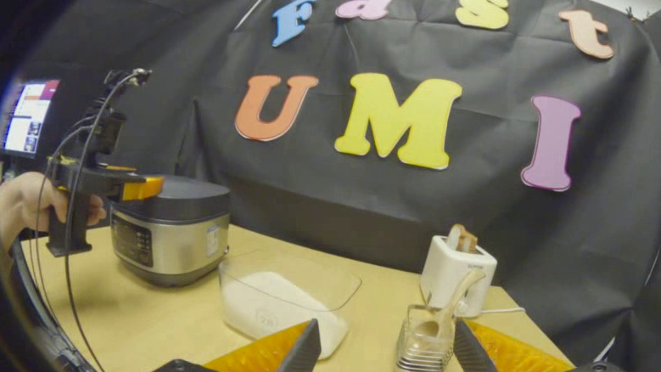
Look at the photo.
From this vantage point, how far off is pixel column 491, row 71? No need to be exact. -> 69 cm
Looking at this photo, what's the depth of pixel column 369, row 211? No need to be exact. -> 80 cm
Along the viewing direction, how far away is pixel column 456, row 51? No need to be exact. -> 75 cm
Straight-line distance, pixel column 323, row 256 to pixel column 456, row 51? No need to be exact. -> 86 cm
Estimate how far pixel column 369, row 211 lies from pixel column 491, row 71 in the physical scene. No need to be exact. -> 62 cm
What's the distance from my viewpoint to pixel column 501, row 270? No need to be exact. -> 67 cm
